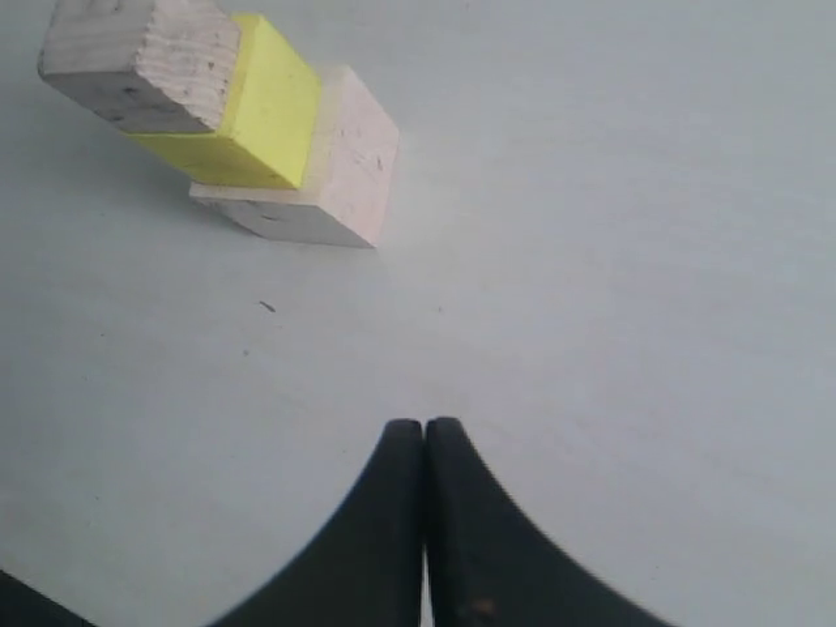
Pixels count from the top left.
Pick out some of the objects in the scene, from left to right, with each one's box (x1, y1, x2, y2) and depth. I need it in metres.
- white wooden block: [39, 0, 240, 133], 0.233 m
- yellow block: [128, 14, 321, 188], 0.293 m
- white wooden block: [191, 67, 400, 247], 0.345 m

